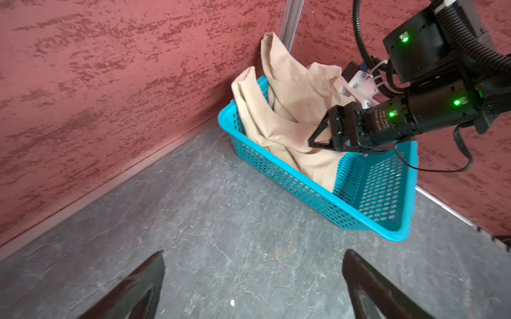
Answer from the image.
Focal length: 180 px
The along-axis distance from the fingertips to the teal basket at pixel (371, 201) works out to 21 cm.
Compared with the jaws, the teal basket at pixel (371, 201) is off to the right.
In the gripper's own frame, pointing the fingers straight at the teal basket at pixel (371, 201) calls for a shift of 23 cm to the right and 14 cm down.
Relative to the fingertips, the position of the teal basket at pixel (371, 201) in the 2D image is higher.
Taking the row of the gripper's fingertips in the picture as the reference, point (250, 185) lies above it.
